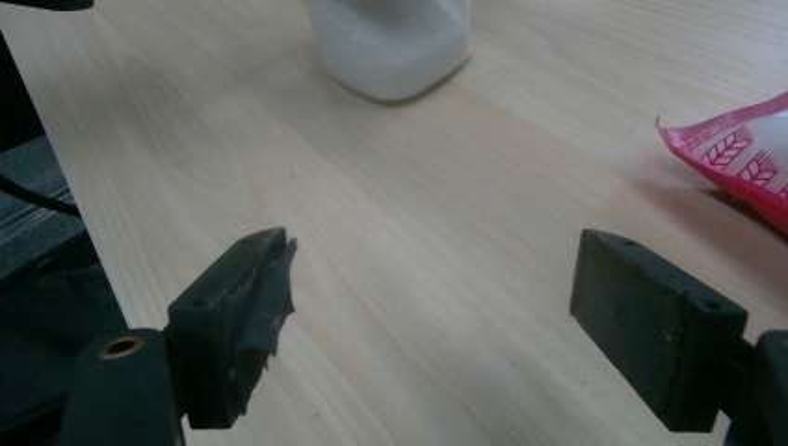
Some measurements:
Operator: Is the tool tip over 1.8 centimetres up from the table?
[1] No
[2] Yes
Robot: 2
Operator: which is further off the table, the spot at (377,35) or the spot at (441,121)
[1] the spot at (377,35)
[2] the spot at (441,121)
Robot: 1
